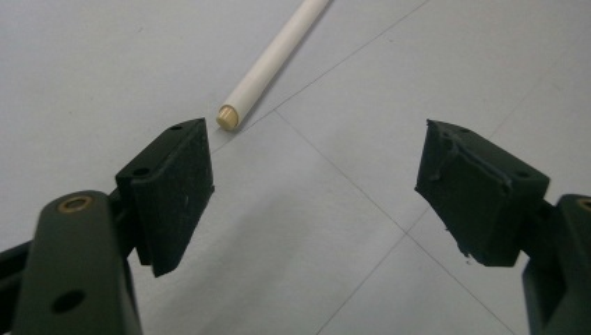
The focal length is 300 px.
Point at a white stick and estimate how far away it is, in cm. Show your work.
Position in the image: (237, 106)
Endpoints: (262, 53), (280, 67)
Size in pixels = √((280 − 262)² + (67 − 53)²) = 23 px
Physical size ≈ 1.2 cm
Depth = focal length × physical size / size in pixels = 300 × 1.2 / 23 = 15.7 cm
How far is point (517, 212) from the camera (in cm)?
7.1
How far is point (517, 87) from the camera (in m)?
0.18
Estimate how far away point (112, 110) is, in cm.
15.8
